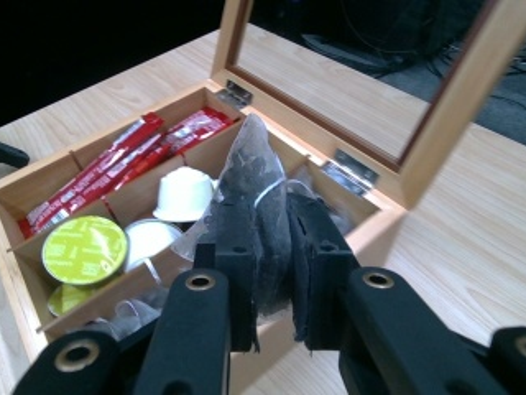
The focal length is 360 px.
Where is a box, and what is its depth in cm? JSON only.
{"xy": [390, 148], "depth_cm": 24.4}
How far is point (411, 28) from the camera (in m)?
1.431
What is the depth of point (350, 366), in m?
0.072
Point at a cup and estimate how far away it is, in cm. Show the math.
Position in the image: (184, 196)
Edge pixels: (179, 220), (190, 169)
Size in the image = √((190 − 179)² + (220 − 169)²) = 52 px
Real size ≈ 4.0 cm
Depth = focal length × real size / size in the image = 360 × 4.0 / 52 = 27.7 cm
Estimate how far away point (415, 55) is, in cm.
154.4
